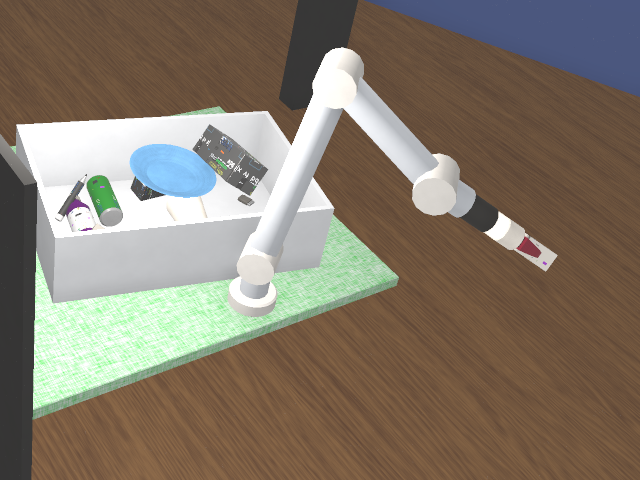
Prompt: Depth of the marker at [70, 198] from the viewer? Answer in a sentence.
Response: The depth is 209 cm.

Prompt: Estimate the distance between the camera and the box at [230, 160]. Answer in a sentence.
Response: It's 205 cm away.

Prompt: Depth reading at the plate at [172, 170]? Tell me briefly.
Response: 212 cm from the camera.

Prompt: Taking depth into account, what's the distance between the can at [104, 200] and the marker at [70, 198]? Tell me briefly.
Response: Somewhere around 7 cm.

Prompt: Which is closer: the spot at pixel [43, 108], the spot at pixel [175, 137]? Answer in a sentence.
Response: Pretty sure it's the spot at pixel [175, 137].

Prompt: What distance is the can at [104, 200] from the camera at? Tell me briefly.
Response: Somewhere near 211 cm.

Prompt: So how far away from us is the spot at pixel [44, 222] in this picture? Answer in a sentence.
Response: It's 189 cm away.

